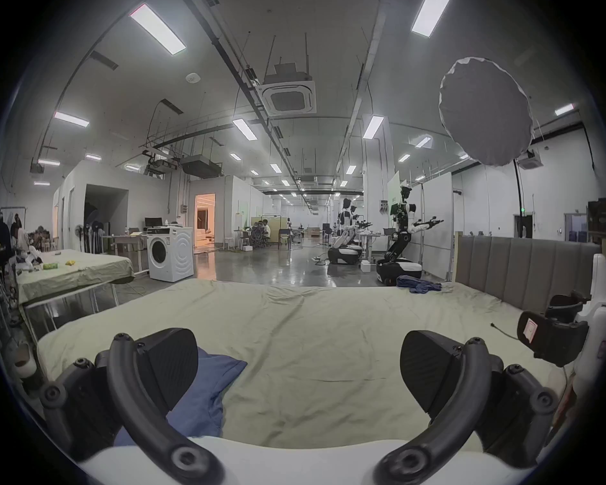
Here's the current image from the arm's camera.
**Depth reading at the point at (332,397) in m?**
0.29 m.

**Please tell me the depth of the point at (349,148) as seen from the camera. I need it in m.**
6.74 m.

**Order the point at (382,204) and the point at (227,202) by distance to the camera: which is closest?**
The point at (382,204).

**Estimate the distance that separates the point at (345,181) and the point at (258,228). I need it in m.**
4.34 m.

